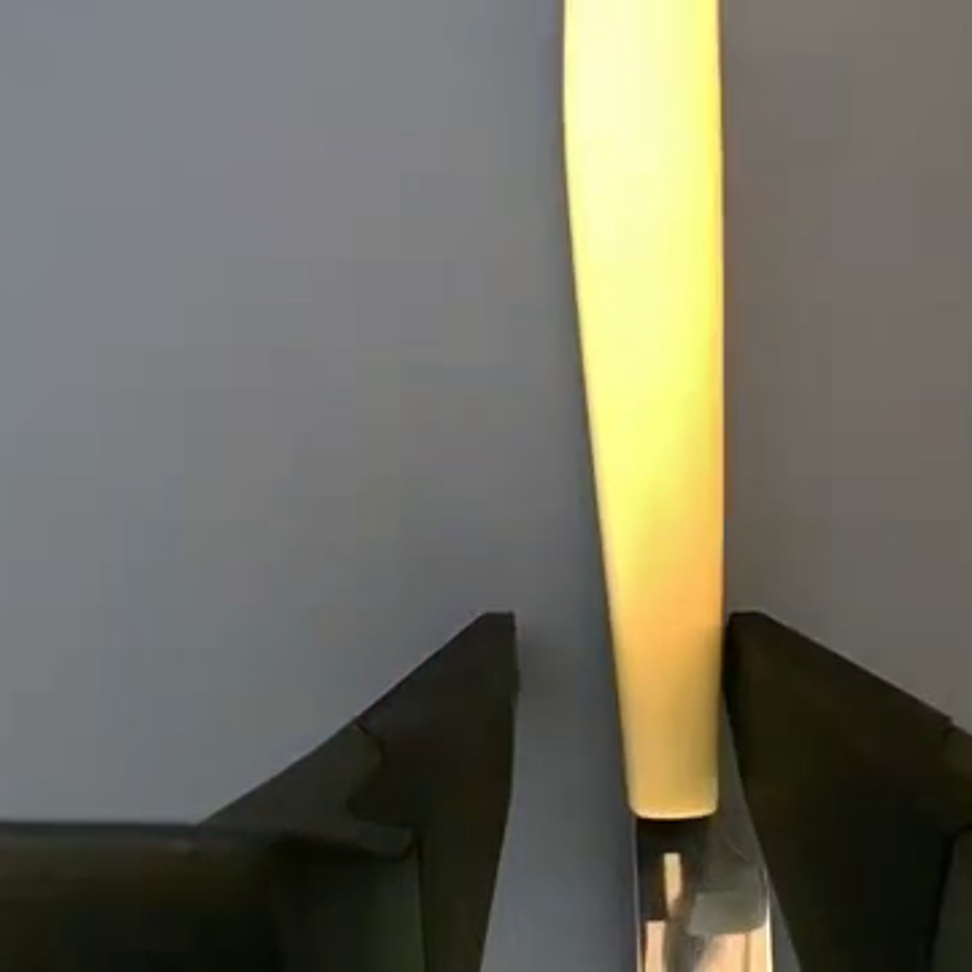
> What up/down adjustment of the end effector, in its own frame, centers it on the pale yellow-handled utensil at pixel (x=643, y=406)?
3.2 cm up.
